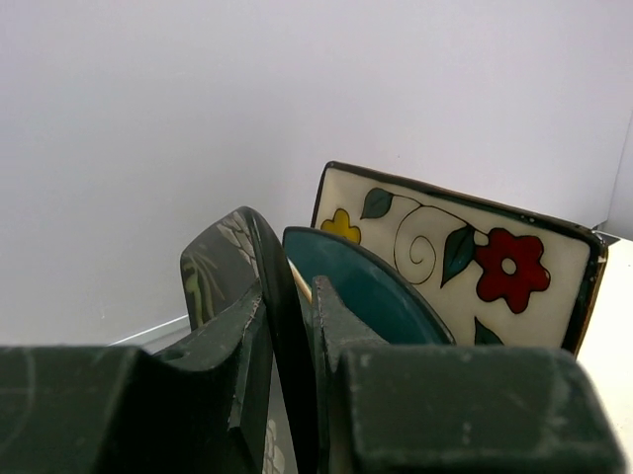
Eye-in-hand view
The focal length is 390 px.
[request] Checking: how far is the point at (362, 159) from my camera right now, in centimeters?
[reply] It's 35.1 cm away.
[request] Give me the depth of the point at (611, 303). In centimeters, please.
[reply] I'd say 42.0 cm.
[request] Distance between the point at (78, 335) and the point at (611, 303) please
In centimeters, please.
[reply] About 52.2 cm.
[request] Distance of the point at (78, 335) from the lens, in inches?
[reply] It's roughly 11.4 in from the lens.
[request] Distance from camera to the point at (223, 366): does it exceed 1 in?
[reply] Yes
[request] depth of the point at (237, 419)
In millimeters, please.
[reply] I'd say 68 mm.
